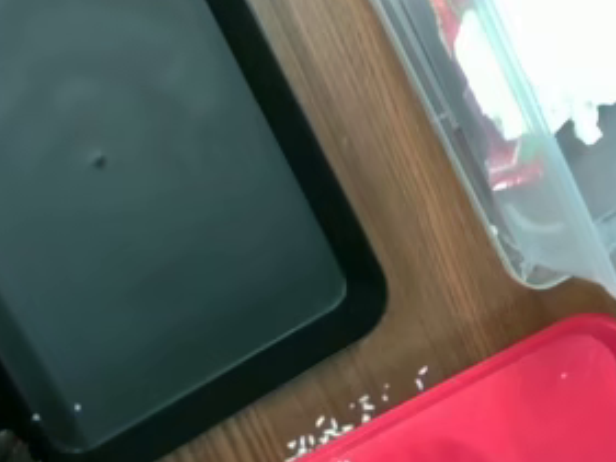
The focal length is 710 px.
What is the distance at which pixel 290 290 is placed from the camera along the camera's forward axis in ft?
1.24

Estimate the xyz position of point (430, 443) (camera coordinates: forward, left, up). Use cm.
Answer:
(39.8, -7.0, -12.0)

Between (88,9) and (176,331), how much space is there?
6.43 inches

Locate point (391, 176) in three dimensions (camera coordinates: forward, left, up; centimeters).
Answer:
(39.1, -4.7, 3.0)

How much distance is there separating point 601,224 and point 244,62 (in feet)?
0.76

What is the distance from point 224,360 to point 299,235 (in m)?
0.07

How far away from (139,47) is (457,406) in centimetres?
25.8

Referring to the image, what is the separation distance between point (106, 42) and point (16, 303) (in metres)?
0.13

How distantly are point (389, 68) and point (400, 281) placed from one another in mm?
118

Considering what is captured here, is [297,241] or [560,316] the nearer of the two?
[297,241]

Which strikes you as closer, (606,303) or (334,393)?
(334,393)

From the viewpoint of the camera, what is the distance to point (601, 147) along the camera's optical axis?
16.33 inches

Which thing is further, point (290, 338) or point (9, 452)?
point (290, 338)

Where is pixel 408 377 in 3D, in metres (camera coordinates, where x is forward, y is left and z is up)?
(0.397, -0.057, -0.082)

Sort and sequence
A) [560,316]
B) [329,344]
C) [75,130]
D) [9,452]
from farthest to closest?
1. [560,316]
2. [329,344]
3. [75,130]
4. [9,452]

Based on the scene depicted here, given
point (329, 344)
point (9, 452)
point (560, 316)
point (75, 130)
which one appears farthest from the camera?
point (560, 316)

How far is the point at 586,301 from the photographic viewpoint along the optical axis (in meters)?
0.42

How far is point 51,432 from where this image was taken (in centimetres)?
35.6

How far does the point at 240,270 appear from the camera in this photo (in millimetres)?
373

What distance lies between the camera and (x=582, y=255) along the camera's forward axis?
31.3cm

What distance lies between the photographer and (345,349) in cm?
38.8

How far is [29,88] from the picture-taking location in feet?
1.15

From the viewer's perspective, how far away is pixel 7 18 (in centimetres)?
34.7
